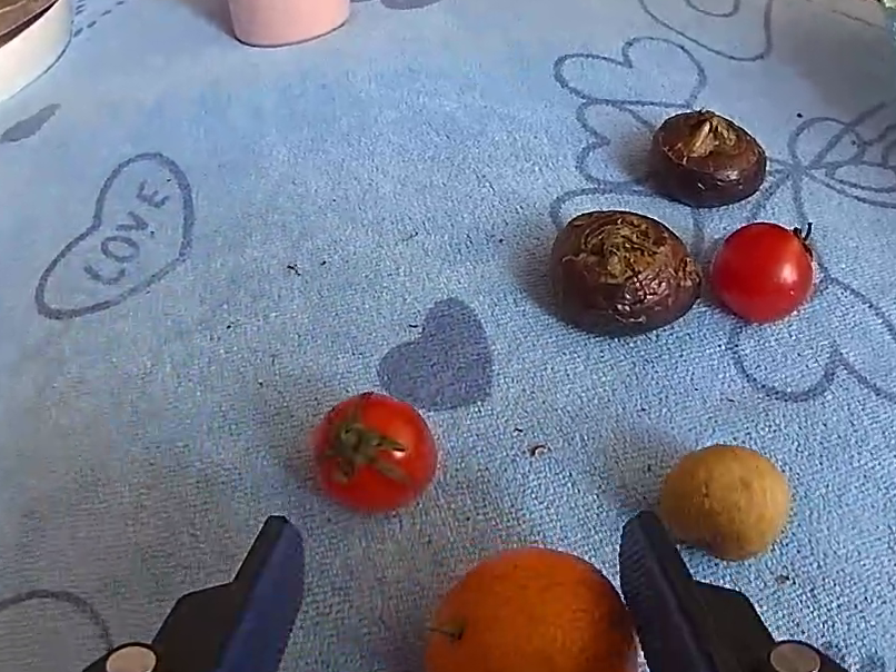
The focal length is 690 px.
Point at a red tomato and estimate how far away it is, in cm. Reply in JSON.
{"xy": [369, 444], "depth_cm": 13.6}
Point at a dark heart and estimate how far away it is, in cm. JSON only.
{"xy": [438, 368], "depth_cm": 18.0}
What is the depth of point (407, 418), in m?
0.144
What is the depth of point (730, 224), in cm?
21.8
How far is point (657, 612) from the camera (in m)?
0.089
